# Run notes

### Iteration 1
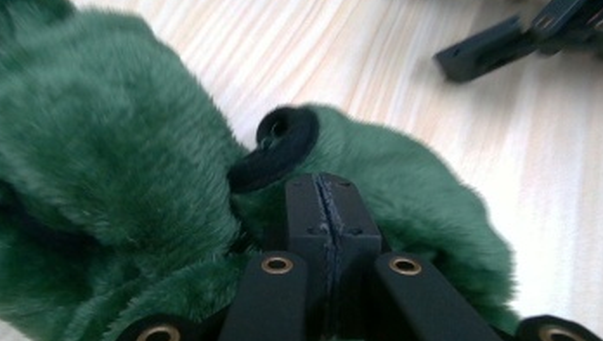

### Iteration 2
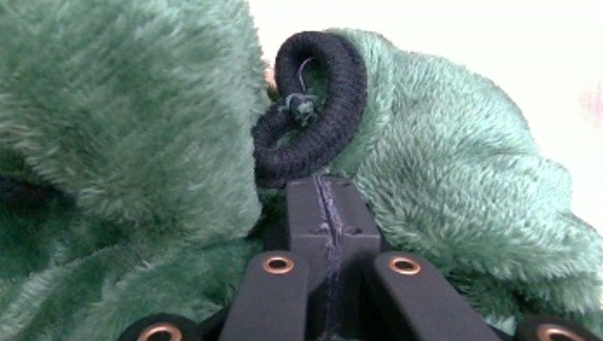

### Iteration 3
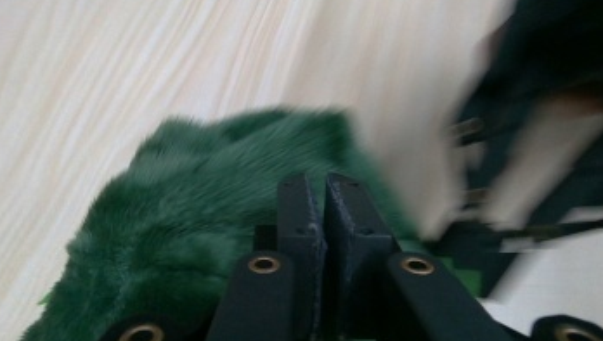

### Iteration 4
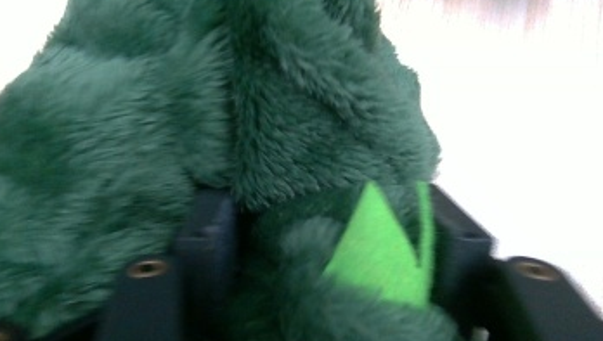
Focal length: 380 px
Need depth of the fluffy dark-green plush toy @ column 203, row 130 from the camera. 85 mm
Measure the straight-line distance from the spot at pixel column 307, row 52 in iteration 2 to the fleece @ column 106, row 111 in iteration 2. 63 mm
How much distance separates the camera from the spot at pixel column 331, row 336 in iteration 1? 81 mm
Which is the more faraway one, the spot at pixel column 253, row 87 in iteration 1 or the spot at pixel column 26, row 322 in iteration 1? the spot at pixel column 253, row 87 in iteration 1
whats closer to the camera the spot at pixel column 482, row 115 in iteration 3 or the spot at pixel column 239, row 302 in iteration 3 the spot at pixel column 239, row 302 in iteration 3
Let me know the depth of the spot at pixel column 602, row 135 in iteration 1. 206 mm
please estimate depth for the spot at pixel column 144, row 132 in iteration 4 84 mm
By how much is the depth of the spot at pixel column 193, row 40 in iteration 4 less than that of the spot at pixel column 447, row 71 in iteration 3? 151 mm
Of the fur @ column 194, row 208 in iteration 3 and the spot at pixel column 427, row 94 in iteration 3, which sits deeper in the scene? the spot at pixel column 427, row 94 in iteration 3
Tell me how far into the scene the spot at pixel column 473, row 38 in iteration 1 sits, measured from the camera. 193 mm
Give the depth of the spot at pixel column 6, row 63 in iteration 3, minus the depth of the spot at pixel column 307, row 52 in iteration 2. 112 mm
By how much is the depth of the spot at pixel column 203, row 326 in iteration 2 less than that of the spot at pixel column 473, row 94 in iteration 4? 68 mm
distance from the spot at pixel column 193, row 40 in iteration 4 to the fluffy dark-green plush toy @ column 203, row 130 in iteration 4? 21 mm
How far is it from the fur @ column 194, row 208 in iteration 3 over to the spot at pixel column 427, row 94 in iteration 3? 154 mm
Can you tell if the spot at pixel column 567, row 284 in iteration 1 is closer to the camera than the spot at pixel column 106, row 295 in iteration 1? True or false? false
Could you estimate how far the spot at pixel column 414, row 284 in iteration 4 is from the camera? 73 mm
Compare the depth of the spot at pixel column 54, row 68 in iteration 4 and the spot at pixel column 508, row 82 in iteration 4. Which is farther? the spot at pixel column 508, row 82 in iteration 4
